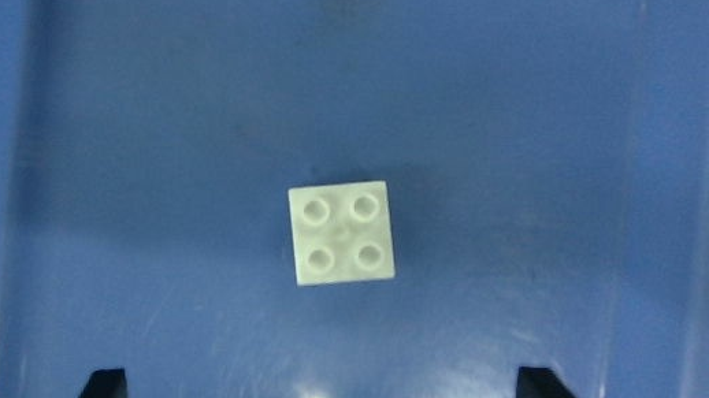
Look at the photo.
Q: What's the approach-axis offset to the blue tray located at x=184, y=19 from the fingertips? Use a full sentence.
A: To be level with the blue tray located at x=184, y=19, the gripper must still advance 78 mm.
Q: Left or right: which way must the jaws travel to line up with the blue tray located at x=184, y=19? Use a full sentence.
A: From the hand's current position, the blue tray located at x=184, y=19 is to the left.
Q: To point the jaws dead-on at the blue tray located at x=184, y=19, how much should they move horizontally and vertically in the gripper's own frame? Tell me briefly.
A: You'd move 45 mm to the left and 96 mm up.
